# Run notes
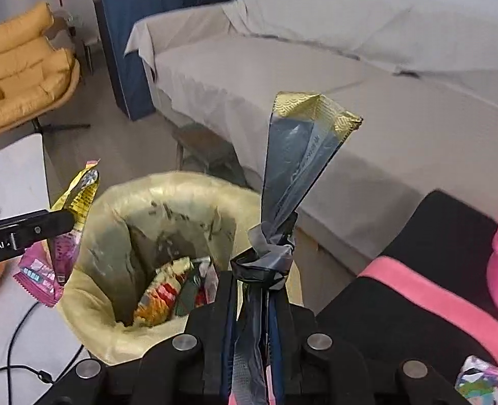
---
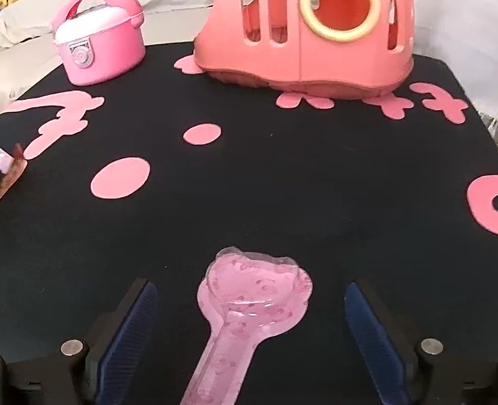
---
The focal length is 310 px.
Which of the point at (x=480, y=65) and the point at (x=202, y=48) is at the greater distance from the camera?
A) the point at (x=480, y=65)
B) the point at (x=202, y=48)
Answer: A
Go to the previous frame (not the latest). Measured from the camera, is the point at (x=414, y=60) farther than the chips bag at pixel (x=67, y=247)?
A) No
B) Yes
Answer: B
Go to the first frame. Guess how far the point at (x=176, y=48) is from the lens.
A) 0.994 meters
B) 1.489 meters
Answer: B
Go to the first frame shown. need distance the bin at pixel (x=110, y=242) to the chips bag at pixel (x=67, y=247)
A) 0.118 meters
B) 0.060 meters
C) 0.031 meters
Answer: A
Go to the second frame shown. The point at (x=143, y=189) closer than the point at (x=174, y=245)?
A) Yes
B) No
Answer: B
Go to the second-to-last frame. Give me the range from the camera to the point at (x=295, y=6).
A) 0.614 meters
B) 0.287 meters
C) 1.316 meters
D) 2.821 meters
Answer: C
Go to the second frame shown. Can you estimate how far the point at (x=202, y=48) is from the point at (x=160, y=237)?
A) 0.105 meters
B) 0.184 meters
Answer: B
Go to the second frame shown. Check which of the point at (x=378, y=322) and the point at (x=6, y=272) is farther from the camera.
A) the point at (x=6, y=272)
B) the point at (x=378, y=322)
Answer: A
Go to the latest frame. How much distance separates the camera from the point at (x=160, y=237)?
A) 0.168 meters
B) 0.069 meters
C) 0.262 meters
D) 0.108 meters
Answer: A
